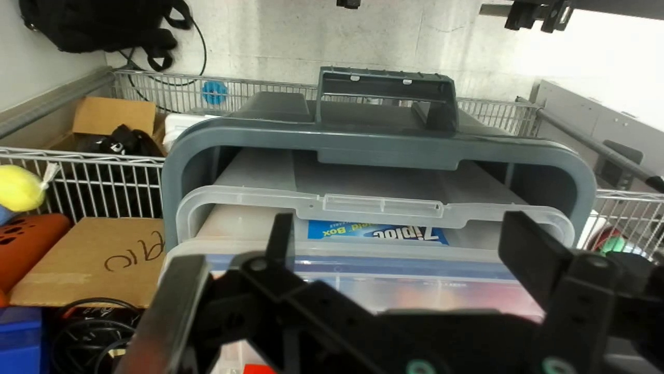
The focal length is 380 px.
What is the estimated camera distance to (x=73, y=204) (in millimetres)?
712

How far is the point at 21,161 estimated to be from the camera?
0.676 metres

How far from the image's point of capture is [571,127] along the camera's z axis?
107.5 cm

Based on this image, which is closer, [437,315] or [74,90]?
[437,315]

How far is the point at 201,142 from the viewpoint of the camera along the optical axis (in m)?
0.332

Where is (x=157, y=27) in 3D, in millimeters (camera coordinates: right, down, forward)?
(-537, -494, 1179)

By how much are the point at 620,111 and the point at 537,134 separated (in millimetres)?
319

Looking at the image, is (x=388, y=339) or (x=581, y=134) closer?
(x=388, y=339)

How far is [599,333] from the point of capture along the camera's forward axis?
0.081 metres

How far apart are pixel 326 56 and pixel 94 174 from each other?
81.4 centimetres

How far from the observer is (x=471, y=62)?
1258mm

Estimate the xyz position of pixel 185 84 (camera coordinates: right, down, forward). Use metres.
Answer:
(-0.493, -0.345, 1.289)

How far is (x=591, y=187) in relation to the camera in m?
0.353

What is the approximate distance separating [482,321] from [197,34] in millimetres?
1330

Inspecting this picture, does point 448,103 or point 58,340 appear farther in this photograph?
point 58,340

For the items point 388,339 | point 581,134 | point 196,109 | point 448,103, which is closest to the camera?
point 388,339

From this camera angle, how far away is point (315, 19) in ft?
3.948

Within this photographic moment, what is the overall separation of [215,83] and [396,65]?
611 mm

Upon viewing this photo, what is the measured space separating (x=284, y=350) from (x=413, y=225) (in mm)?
283

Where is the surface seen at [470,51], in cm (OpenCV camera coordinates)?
(45.4, -44.3, 124.2)

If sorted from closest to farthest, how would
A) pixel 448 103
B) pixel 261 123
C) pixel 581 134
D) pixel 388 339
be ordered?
pixel 388 339 < pixel 261 123 < pixel 448 103 < pixel 581 134

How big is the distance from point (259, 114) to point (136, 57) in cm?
108.5

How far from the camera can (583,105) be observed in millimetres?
1049
